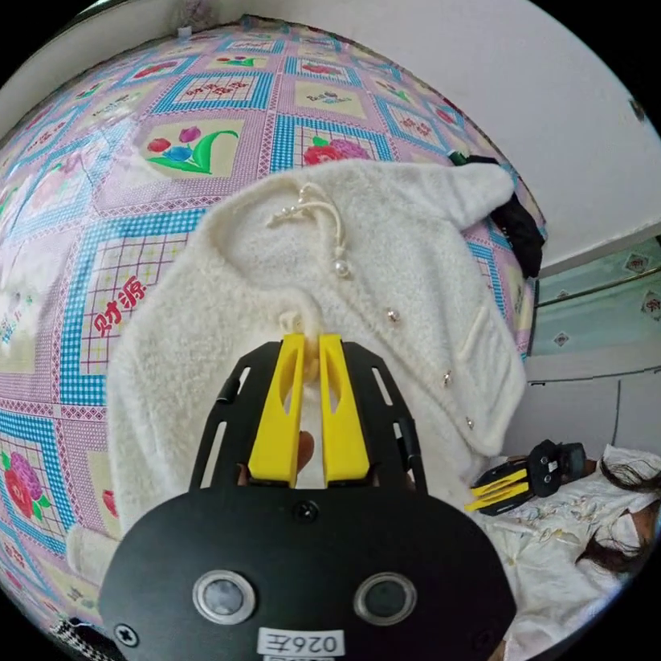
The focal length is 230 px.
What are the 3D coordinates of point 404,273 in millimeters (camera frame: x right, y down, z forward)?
(93, -71, 271)

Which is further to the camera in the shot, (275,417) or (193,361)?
(193,361)

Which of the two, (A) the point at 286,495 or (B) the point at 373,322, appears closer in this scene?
(A) the point at 286,495

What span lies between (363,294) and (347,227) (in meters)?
0.086

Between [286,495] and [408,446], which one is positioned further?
[408,446]

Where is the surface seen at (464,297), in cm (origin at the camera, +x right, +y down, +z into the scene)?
(20.1, -5.0, 30.5)

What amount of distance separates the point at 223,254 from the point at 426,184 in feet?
1.181

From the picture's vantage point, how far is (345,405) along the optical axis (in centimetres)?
8.2

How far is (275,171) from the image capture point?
0.838ft

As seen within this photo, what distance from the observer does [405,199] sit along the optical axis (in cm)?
29.8

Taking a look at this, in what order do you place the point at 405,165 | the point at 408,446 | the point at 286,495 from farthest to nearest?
the point at 405,165
the point at 408,446
the point at 286,495

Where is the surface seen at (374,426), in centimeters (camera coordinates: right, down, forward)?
(1.6, 3.4, 7.5)

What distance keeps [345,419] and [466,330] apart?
297 millimetres

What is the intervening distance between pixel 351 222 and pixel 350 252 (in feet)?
0.137

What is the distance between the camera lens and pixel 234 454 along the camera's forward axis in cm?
6.1

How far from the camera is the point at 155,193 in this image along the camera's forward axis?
195mm

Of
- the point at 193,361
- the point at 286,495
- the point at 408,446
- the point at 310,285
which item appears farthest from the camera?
the point at 310,285

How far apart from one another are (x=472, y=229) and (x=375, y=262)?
0.305m

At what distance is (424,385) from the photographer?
0.804 feet

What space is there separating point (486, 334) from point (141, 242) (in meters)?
0.486

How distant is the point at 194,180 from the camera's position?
0.214 metres

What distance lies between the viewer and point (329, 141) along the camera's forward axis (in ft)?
0.982

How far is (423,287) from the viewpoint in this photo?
27.6 centimetres
